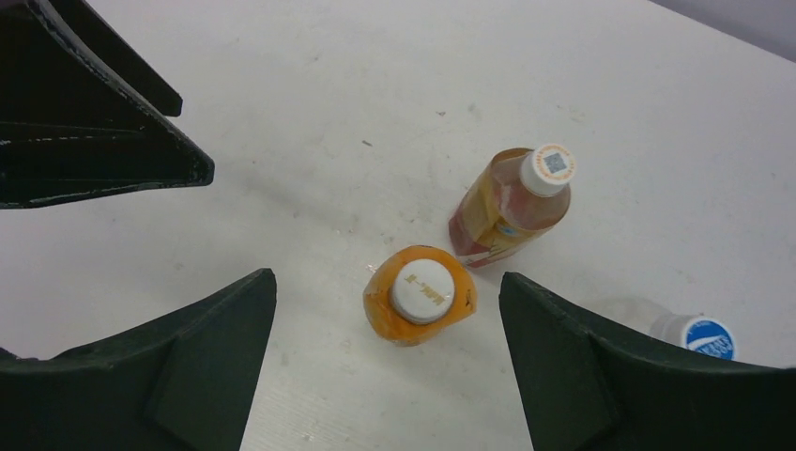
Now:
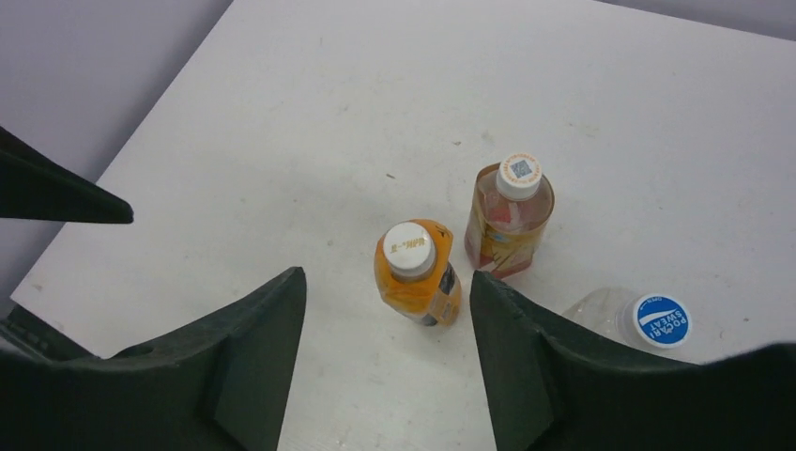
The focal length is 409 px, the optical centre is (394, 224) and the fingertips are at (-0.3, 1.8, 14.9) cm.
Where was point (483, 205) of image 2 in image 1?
[500, 196]
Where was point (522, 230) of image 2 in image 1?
[536, 226]
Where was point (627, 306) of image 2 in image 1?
[669, 325]
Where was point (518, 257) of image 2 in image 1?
[514, 249]
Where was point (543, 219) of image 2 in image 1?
[560, 216]
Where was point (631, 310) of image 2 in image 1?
[677, 331]
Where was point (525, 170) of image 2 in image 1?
[559, 165]
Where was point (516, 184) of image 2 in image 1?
[549, 180]
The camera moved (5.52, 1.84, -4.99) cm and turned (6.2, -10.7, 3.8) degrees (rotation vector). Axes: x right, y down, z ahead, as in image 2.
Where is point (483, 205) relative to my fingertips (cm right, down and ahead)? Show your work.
In image 1: (500, 196)
Lens distortion: small
Without the rotation = (500, 196) rotated by (-6.2, 10.7, -3.8) degrees = (586, 230)
Disparity in x = 586 - 483 = 103 px
Pixels from centre = 586 - 394 = 192 px
Depth = (focal length × move right - pixels from centre × move ahead) / disparity = (409 × 5.52 - 192 × (-4.99)) / 103 = (2257.68 - (-958.08)) / 103 = 3215.76 / 103 = 31.2 cm
Right of the camera = (x - centre x) × depth / focal length = (483 - 394) × 31.2 / 409 = 6.8 cm
Down from the camera = (y - centre y) × depth / focal length = (205 - 224) × 31.2 / 409 = -1.4 cm
From the fingertips = (right, down, depth) - fingertips = (6.8, -1.4, 31.2) - (-0.3, 1.8, 14.9) = (7.1, -3.2, 16.3) cm
Between the fingers? no
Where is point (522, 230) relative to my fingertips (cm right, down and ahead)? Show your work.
In image 1: (536, 226)
Lens distortion: small
Without the rotation = (536, 226) rotated by (-6.2, 10.7, -3.8) degrees = (631, 260)
Disparity in x = 631 - 522 = 109 px
Pixels from centre = 631 - 394 = 237 px
Depth = (focal length × move right - pixels from centre × move ahead) / disparity = (409 × 5.52 - 237 × (-4.99)) / 109 = (2257.68 - (-1182.63)) / 109 = 3440.31 / 109 = 31.6 cm
Right of the camera = (x - centre x) × depth / focal length = (522 - 394) × 31.6 / 409 = 9.9 cm
Down from the camera = (y - centre y) × depth / focal length = (230 - 224) × 31.6 / 409 = 0.5 cm
From the fingertips = (right, down, depth) - fingertips = (9.9, 0.5, 31.6) - (-0.3, 1.8, 14.9) = (10.2, -1.3, 16.7) cm
Between the fingers? no
